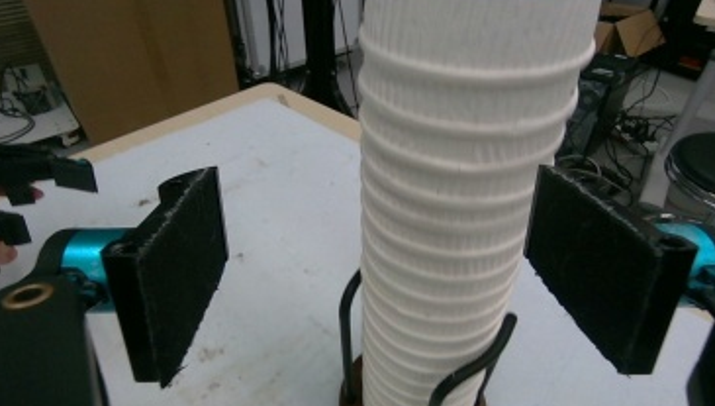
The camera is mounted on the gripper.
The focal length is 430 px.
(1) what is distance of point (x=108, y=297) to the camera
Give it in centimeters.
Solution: It's 7.0 centimeters away.
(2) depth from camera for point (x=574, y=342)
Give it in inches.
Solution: It's roughly 14.3 inches from the lens.
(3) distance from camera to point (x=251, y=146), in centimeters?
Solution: Roughly 61.8 centimeters from the viewpoint.
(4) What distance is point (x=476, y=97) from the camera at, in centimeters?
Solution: It's about 12.5 centimeters away.
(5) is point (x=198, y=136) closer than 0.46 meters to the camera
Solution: no
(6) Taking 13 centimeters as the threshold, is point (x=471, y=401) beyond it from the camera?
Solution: yes
